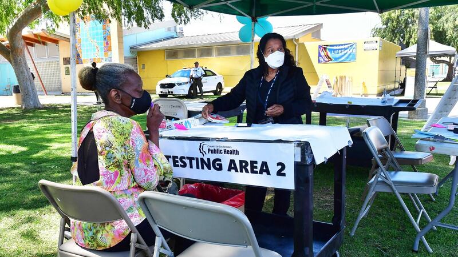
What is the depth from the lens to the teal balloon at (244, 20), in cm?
703.5
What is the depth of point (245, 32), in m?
7.242
